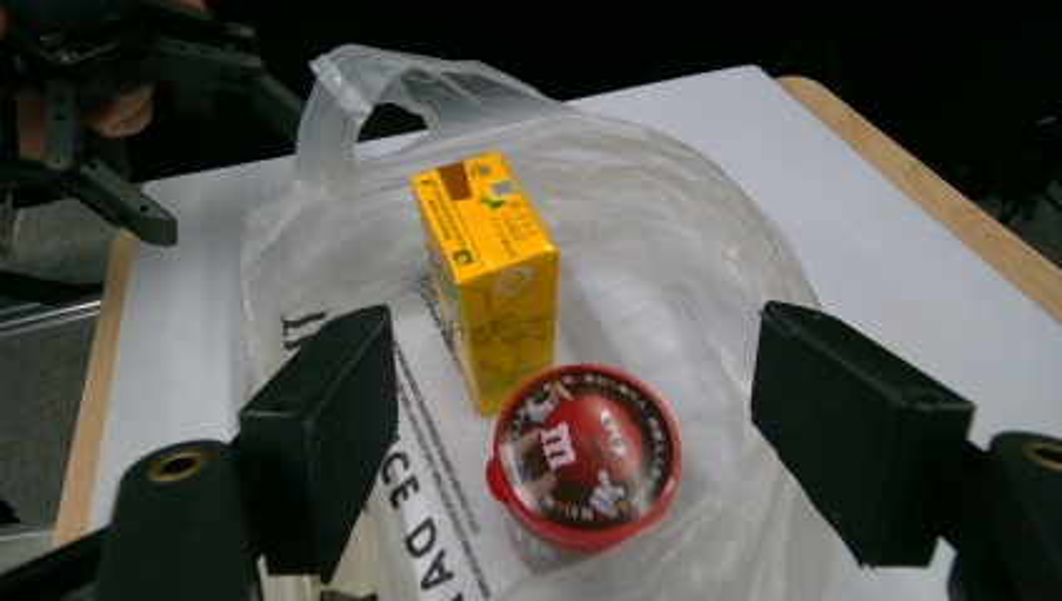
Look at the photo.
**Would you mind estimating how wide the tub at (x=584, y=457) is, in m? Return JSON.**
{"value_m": 0.062}

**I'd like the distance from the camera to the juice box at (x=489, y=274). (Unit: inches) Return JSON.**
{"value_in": 7.6}

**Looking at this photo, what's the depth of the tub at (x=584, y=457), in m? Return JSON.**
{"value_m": 0.181}

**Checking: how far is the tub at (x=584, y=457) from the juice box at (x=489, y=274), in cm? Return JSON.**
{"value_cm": 7.1}

